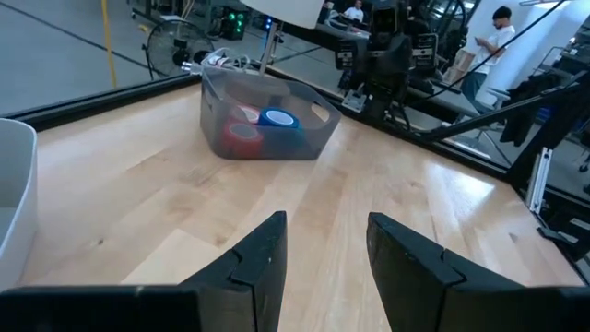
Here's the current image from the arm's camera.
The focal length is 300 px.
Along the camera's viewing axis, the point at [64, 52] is 259.1 cm out.
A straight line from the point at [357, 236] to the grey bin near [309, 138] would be 16.8 cm long.
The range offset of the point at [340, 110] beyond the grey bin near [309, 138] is 28.7 cm.
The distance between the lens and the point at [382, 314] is 27.7 cm.
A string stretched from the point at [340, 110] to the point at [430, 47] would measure 27.4 cm.
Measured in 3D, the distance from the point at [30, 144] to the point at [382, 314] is 31.9 cm.
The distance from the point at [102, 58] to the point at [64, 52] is 27.9 cm.
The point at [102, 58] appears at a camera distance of 273.4 cm.
